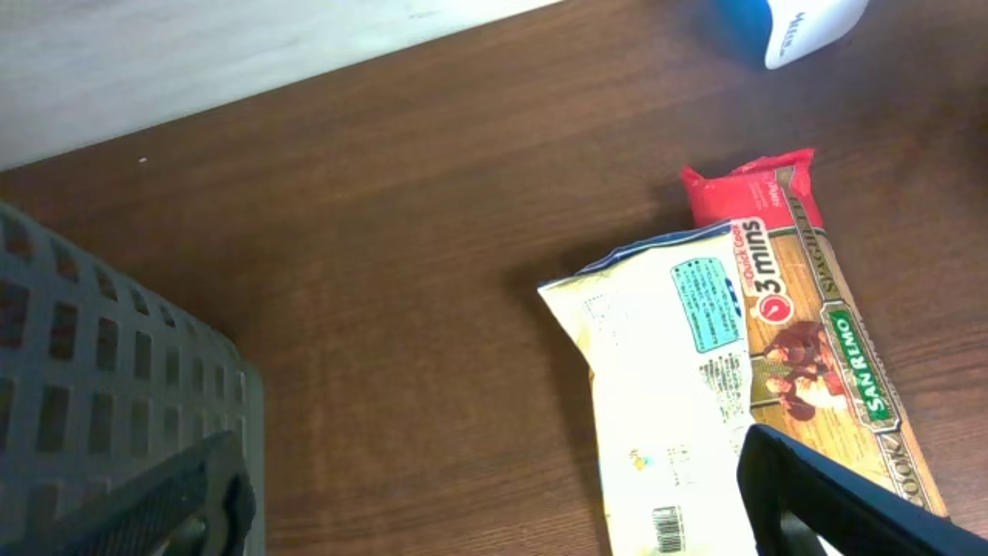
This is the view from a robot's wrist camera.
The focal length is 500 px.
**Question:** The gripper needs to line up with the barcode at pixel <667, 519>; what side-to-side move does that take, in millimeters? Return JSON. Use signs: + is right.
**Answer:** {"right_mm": 105}

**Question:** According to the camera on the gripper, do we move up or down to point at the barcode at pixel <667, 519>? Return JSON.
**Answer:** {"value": "down"}

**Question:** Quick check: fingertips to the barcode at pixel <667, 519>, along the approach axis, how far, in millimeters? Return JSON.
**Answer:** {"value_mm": 138}

